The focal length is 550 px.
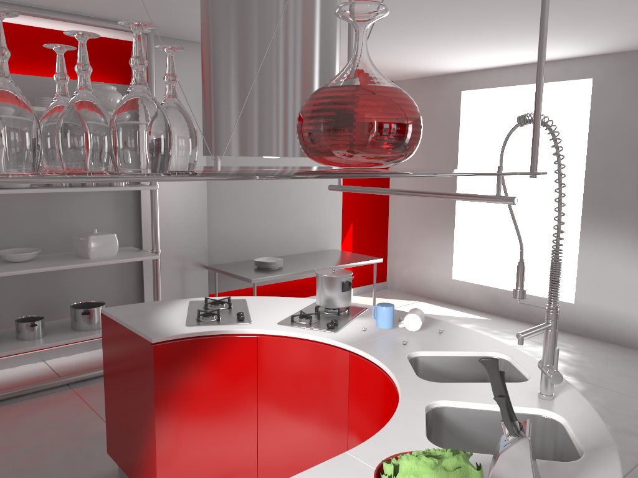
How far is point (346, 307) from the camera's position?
2.82 m

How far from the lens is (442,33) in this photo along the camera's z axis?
4.19 metres

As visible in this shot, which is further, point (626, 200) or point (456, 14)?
point (626, 200)

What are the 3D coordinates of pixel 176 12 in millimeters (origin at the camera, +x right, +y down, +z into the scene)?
(-957, -1516, 3697)

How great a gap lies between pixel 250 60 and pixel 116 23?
84.2 inches

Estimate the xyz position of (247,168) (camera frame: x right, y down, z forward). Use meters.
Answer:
(-0.11, -0.11, 0.85)

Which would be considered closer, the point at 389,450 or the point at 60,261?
the point at 389,450

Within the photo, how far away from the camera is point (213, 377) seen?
8.18 ft

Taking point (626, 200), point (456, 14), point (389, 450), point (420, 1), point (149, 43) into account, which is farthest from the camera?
point (626, 200)

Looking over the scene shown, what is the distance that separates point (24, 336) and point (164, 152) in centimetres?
372

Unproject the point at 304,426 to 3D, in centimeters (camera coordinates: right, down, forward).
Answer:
(-6, 85, 249)

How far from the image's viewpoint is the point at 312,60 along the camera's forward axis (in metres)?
2.35

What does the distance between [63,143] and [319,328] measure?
79.0 inches

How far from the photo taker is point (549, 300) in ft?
5.83

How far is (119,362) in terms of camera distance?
2654mm

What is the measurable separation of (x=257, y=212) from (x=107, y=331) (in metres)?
2.69

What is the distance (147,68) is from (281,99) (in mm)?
2237

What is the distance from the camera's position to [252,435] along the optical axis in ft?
8.38

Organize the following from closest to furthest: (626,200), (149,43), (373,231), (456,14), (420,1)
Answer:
(420,1)
(456,14)
(149,43)
(626,200)
(373,231)

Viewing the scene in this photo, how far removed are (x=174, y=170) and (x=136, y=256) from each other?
3.57 m

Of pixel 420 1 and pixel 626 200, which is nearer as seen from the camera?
pixel 420 1

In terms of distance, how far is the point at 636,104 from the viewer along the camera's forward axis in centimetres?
475

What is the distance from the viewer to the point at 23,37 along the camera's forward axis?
410 centimetres
